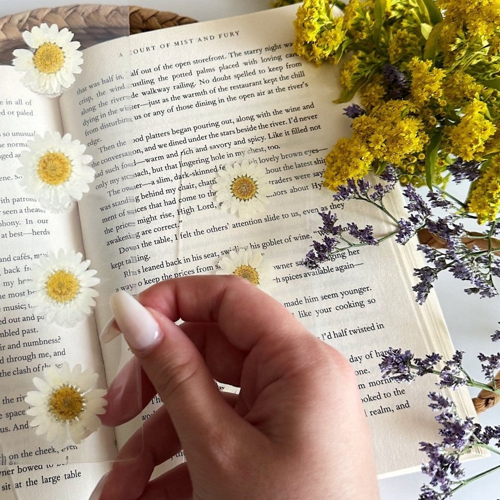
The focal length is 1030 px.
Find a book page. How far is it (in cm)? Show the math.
Position in the image: (291, 142)
Edges: (123, 44), (434, 433)
Apparent size = sqrt((434 - 123)^2 + (433 - 44)^2) = 498 px
Physical size ≈ 21.9 cm
Depth = focal length * physical size / apparent size = 1030 * 21.9 / 498 = 45.3 cm
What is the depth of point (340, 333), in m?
0.439
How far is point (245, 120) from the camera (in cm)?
46.4
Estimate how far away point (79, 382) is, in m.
0.414
